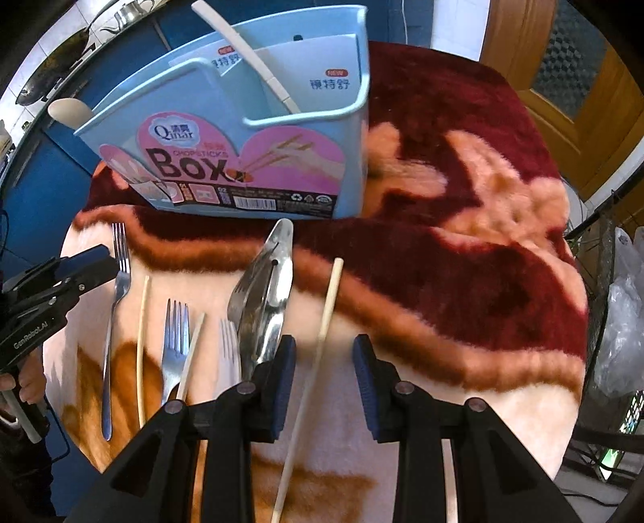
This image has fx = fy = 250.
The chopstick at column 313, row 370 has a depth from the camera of 122 mm.
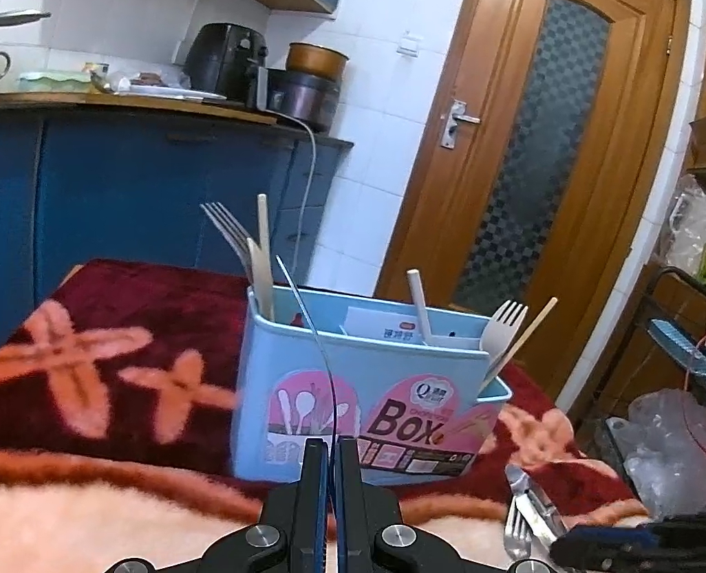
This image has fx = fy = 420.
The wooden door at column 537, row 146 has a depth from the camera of 1352 mm.
